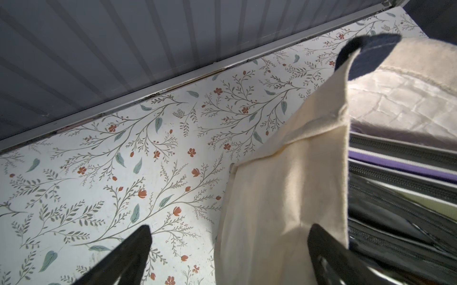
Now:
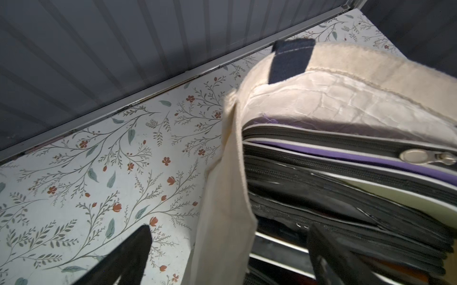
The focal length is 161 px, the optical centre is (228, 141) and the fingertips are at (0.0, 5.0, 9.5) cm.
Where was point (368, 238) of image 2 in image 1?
[423, 257]
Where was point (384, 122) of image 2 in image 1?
[453, 134]
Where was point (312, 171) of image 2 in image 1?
[366, 179]
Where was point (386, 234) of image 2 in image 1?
[443, 255]
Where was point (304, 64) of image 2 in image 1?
[378, 62]
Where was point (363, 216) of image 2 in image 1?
[418, 233]
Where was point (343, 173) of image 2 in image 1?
[402, 185]
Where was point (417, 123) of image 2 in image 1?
out of view
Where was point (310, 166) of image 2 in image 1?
[362, 174]
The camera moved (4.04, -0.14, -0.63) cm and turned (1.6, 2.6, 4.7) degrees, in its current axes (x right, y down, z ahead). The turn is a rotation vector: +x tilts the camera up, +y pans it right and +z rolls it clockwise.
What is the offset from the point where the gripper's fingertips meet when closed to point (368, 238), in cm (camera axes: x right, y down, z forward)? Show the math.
Same point in image 1: (423, 257)
Lens distortion: small
With the camera's turn undone = (423, 257) rotated by (-1.6, -2.6, -4.7) degrees = (418, 242)
Parallax in x = 418 - 368 = 50 px
Pixels from centre = 418 - 228 = 190 px
Depth = (focal length * move right - pixels from centre * move ahead) / parallax = (161 * 4.04 - 190 * (-0.63)) / 50 = (650.44 - (-119.7)) / 50 = 770.14 / 50 = 15.4 cm
Right of the camera ≈ 13.5 cm
Down from the camera ≈ 8.7 cm
From the fingertips = (right, down, depth) - fingertips = (13.5, 8.7, 15.4) - (0.0, 5.0, 9.5) = (13.5, 3.7, 5.9) cm
Between the fingers? no
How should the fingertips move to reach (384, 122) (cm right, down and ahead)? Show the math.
Same point in image 1: (453, 134)
Lens distortion: small
With the camera's turn undone = (453, 134) rotated by (-1.6, -2.6, -4.7) degrees = (431, 122)
Parallax in x = 431 - 384 = 47 px
Pixels from centre = 431 - 228 = 203 px
Depth = (focal length * move right - pixels from centre * move ahead) / parallax = (161 * 4.04 - 203 * (-0.63)) / 47 = (650.44 - (-127.89)) / 47 = 778.33 / 47 = 16.6 cm
Right of the camera = (x - centre x) * depth / focal length = (384 - 228) * 16.6 / 161 = 16.1 cm
Down from the camera = (y - centre y) * depth / focal length = (122 - 141) * 16.6 / 161 = -2.0 cm
From the fingertips = (right, down, depth) - fingertips = (16.1, -2.0, 16.6) - (0.0, 5.0, 9.5) = (16.1, -7.0, 7.1) cm
Between the fingers? no
